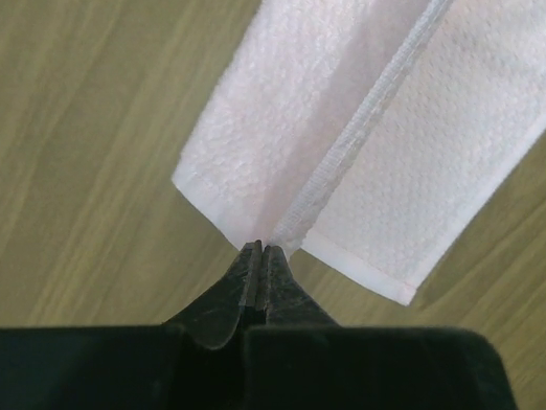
The photo places the surface at column 479, row 206 at a depth of 0.210 m.
Going straight from the surface at column 142, row 158 to the surface at column 236, row 91 covers 0.064 m.
The range from the camera to the surface at column 188, row 100 is 0.211 m.
The surface at column 103, row 145 appears at a camera distance of 0.223 m.
The distance between the lens and the surface at column 142, row 158 is 0.223 m.
The camera is separated from the surface at column 236, row 91 by 0.205 m.
distance from the surface at column 103, row 145 to the surface at column 512, row 267 is roughly 0.231 m
The photo places the surface at column 199, row 121 at a depth of 0.213 m.
